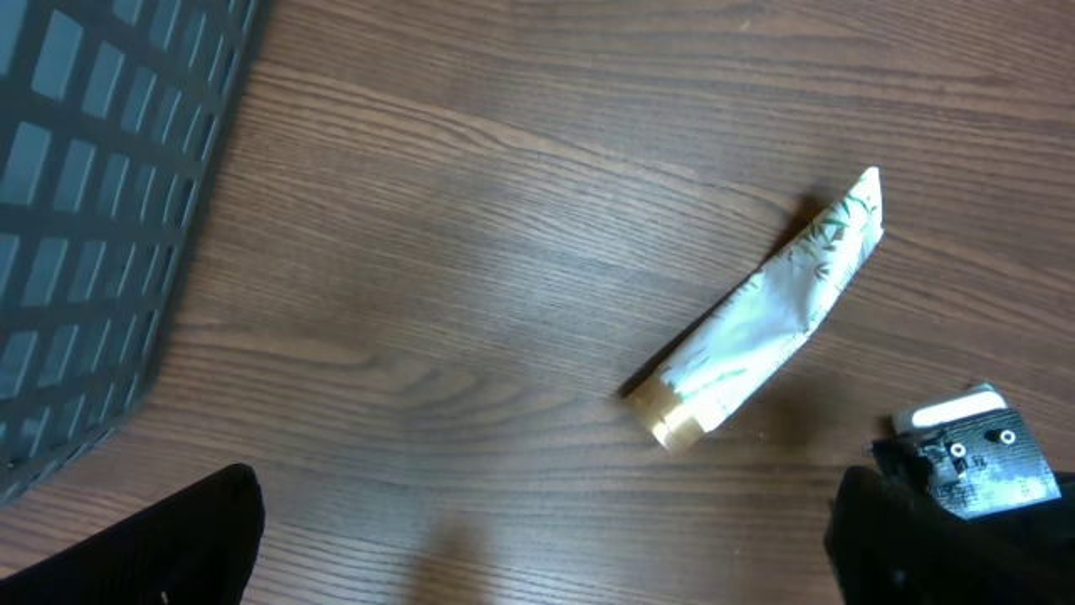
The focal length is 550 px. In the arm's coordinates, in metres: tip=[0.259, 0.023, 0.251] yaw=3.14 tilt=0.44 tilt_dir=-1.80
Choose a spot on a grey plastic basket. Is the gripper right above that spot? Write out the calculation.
Grey plastic basket: pixel (125, 69)
Going straight down, the gripper lands at: (495, 346)
Gap right in the picture ≈ -0.150 m
Gap up in the picture ≈ 0.123 m
Picture right, in the arm's axes = (cos(yaw), sin(yaw)) = (cos(3.14), sin(3.14)) = (-1.000, 0.002)
Picture up, in the arm's axes = (-sin(yaw), cos(yaw)) = (-0.002, -1.000)
Move = gap right × picture right + gap up × picture up = -0.150 × (-1.000, 0.002) + 0.123 × (-0.002, -1.000) = (0.150, -0.123) m
Goal = tip + move = (0.259, 0.023) + (0.150, -0.123) = (0.409, -0.100) m
Distance to move = √(0.150² + (-0.123)²) = 0.194 m
Lined up (within 0.02 m)? 0.194 ≥ 0.02, so no
